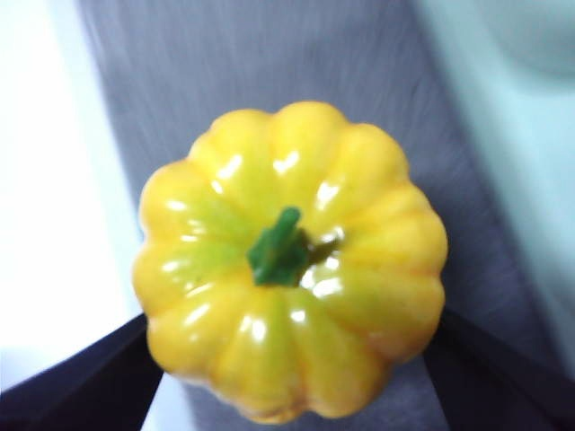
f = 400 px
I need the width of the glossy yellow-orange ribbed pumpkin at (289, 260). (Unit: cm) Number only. 7.6
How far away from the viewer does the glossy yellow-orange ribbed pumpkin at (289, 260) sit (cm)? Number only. 9.0
